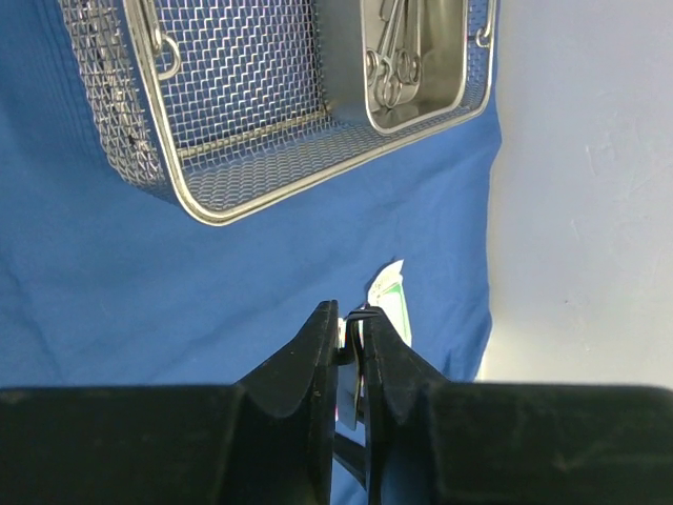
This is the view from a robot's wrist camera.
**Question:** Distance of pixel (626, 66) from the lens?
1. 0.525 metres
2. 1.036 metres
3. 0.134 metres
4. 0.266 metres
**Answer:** 1

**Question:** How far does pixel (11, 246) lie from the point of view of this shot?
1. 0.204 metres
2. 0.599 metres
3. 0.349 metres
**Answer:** 1

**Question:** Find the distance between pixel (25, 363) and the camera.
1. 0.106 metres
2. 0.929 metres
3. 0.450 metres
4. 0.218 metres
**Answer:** 4

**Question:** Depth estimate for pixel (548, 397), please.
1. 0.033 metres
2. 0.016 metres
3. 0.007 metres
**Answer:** 1

